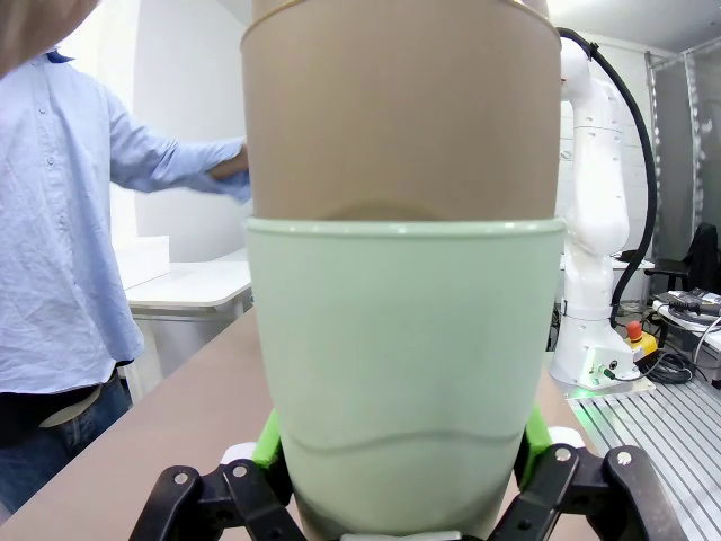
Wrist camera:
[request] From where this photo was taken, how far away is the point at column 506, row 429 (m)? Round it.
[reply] roughly 0.09 meters
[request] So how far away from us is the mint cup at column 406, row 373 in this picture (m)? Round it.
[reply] roughly 0.07 meters
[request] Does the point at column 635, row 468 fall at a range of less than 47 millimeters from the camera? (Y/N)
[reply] N
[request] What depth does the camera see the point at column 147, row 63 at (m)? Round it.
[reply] roughly 1.70 meters
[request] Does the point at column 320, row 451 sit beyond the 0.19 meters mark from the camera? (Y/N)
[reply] N
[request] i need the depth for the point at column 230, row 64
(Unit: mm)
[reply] roughly 2742 millimeters
